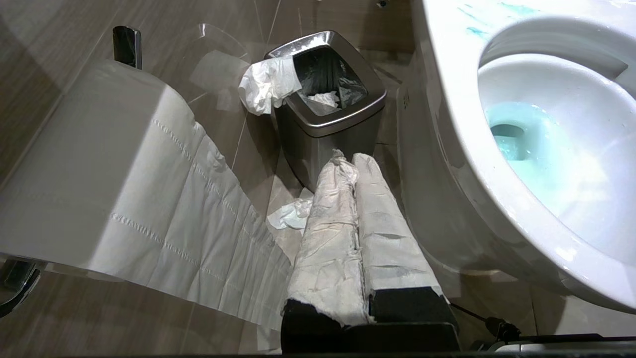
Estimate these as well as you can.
the depth at pixel 525,298, in inches? Round it.

27

Given pixel 312,60 and pixel 584,118, return the one farther from the camera.

pixel 312,60

I'm wondering how far pixel 312,60 is from pixel 161,132. In inches, please. Round it.

22

depth of pixel 613,163
In inches, please. Round it.

19

Determine whether pixel 599,25 or pixel 65,184 is closer to the camera.

pixel 65,184

What distance separates pixel 599,25 from pixel 613,163, in inches? Round it.

8

